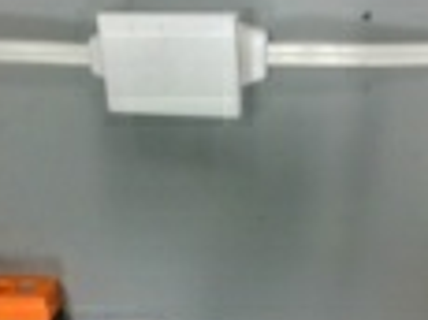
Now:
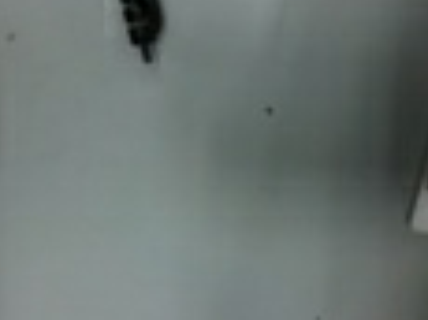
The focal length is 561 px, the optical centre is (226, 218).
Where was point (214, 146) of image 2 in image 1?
out of view
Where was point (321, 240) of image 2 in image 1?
out of view
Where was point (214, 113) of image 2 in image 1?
out of view
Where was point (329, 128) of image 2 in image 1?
out of view
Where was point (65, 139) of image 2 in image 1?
out of view
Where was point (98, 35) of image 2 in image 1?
out of view
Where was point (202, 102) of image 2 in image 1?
out of view
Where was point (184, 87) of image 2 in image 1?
out of view
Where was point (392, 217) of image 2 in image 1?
out of view
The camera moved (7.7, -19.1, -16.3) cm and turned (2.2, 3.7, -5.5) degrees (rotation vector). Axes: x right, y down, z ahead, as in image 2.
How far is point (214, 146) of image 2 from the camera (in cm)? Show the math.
In image 1: out of view, so can't triangulate
Estimated depth ≈ 28.6 cm
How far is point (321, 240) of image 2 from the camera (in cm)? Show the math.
In image 1: out of view, so can't triangulate
Estimated depth ≈ 30.2 cm
